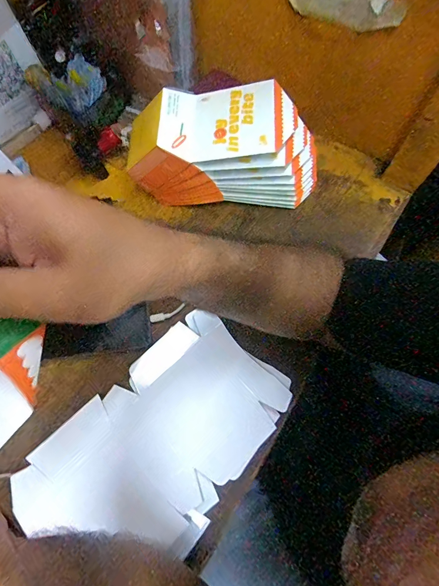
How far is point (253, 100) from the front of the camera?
0.421 meters

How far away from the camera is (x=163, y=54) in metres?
0.485

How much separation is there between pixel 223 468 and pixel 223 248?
0.297 metres

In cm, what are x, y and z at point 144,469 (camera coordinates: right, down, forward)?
(-8.9, 20.6, 41.7)

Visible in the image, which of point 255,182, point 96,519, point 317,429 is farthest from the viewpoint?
point 317,429

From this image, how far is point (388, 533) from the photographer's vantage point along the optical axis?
46.0cm

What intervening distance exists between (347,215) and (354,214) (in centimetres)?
1.0

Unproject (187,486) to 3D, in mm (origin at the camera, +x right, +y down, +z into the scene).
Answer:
(-38, 222, 415)

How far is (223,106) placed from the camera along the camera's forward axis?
0.432 metres

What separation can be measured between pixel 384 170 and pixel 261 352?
337 millimetres

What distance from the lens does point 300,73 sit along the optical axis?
0.515 meters

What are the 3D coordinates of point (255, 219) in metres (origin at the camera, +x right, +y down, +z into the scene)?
(0.055, -0.115, 0.522)

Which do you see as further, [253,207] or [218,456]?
[253,207]

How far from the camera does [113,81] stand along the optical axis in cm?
53.3

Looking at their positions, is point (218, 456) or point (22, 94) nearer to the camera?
point (218, 456)

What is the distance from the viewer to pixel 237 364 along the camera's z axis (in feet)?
1.490

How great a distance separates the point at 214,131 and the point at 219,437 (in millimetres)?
387

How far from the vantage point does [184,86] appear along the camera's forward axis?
54.0 cm

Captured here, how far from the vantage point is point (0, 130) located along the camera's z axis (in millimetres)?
561

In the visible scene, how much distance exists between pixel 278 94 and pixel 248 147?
81 millimetres

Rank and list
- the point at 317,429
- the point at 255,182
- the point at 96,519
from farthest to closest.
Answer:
the point at 317,429 → the point at 255,182 → the point at 96,519

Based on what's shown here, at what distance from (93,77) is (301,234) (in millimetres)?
401

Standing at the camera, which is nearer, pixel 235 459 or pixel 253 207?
pixel 235 459
